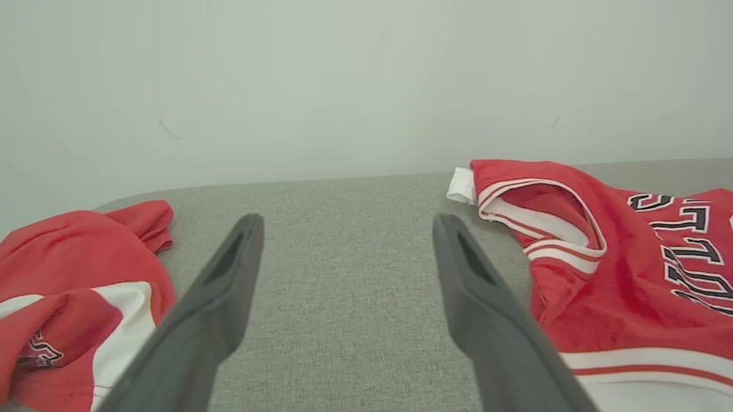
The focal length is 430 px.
Question: Which of these is closer to the viewer: the spot at pixel x=425, y=362 or the spot at pixel x=441, y=121?
a) the spot at pixel x=425, y=362 b) the spot at pixel x=441, y=121
Answer: a) the spot at pixel x=425, y=362

Question: Which of these is closer to the viewer: the jersey at x=660, y=292 or the spot at pixel x=291, y=146?
a) the jersey at x=660, y=292 b) the spot at pixel x=291, y=146
Answer: a) the jersey at x=660, y=292

Question: Which of these is closer to the viewer: the spot at pixel x=319, y=306 or the spot at pixel x=111, y=7?
a) the spot at pixel x=319, y=306 b) the spot at pixel x=111, y=7
Answer: a) the spot at pixel x=319, y=306

